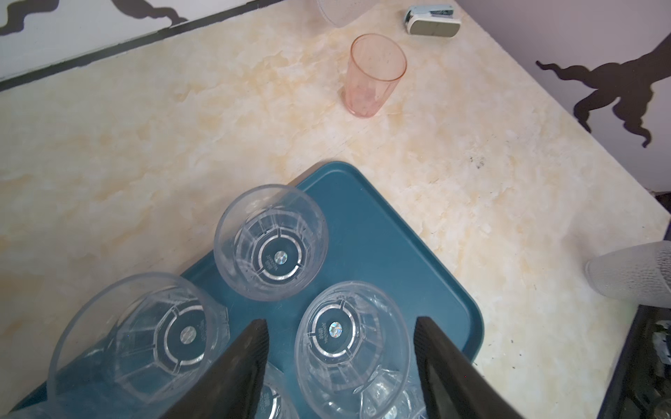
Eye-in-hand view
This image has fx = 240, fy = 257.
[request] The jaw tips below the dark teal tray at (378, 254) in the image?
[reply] Yes.
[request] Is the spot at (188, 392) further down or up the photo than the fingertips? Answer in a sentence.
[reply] In the photo, the spot at (188, 392) appears further down.
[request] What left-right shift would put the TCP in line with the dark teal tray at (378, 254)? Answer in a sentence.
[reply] The side-to-side move that centers the gripper on the dark teal tray at (378, 254) is 50 millimeters to the right.
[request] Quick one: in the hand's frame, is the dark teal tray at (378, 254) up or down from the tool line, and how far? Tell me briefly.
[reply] Move the gripper 95 millimeters down.
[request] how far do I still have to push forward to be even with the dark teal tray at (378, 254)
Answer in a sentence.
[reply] The forward offset of the dark teal tray at (378, 254) from the gripper's fingertips along the gripper's pointing direction is 164 millimeters.
